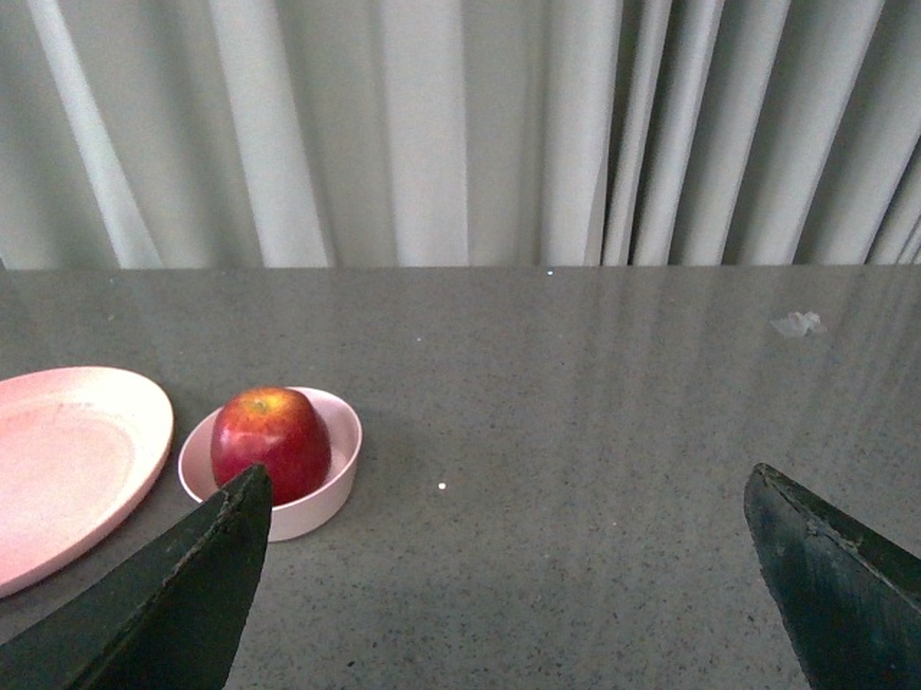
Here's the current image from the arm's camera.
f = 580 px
**Question:** Do we move right or left to line up with the apple at pixel (269, 427)? Reply in plain English.
**Answer:** Left!

**Question:** what's the side-to-side gap from the fingers to the bowl at pixel (295, 518)
Reply in plain English.
**Answer:** About 4.5 inches left.

**Question:** wrist camera vertical offset from the tool axis to the bowl at pixel (295, 518)
Reply in plain English.
**Answer:** About 8.0 inches down.

**Question:** The apple at pixel (269, 427): still ahead of the fingertips after they advance 3.9 inches in the direction they face? Reply YES or NO.
**Answer:** YES

**Question:** Forward distance along the approach axis, fingertips to the bowl at pixel (295, 518)? Reply in plain English.
**Answer:** About 7.3 inches.

